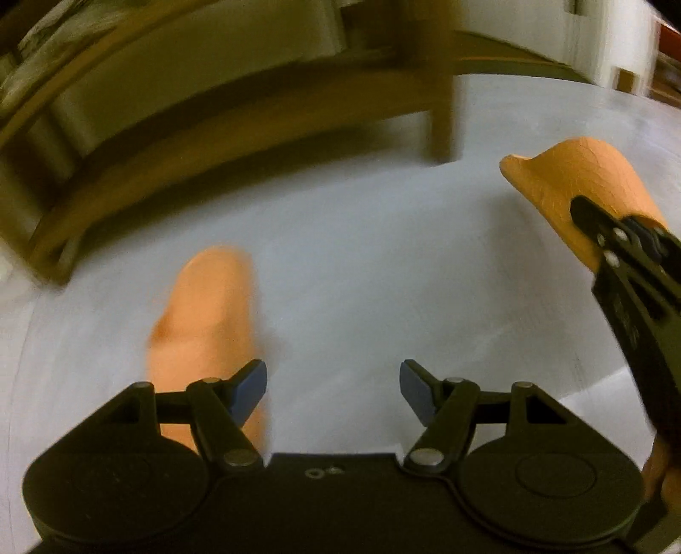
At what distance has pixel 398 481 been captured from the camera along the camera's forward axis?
0.055 m

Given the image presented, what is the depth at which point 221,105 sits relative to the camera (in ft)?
1.231

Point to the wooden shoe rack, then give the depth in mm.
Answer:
[238, 128], 318 mm

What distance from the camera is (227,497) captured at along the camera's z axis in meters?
0.049

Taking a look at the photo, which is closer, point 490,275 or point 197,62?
point 490,275

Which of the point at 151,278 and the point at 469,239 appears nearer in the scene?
the point at 469,239

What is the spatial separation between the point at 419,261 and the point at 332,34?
0.519 m

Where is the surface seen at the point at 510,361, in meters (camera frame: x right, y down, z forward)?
(0.147, 0.057, 0.239)

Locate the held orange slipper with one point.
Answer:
(583, 192)

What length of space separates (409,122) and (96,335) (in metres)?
0.556

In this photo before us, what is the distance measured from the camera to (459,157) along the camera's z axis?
383 mm

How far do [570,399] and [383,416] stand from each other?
0.542 feet

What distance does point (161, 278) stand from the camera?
35.9 cm

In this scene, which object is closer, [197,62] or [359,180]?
[359,180]

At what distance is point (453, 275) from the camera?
0.292m

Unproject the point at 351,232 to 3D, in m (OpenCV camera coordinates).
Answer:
(0.015, -0.066, 0.340)

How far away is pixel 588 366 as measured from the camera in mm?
218

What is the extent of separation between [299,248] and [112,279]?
0.950 ft

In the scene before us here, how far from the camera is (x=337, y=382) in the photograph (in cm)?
25.9

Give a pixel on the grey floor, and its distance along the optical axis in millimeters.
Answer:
[383,273], 306 millimeters
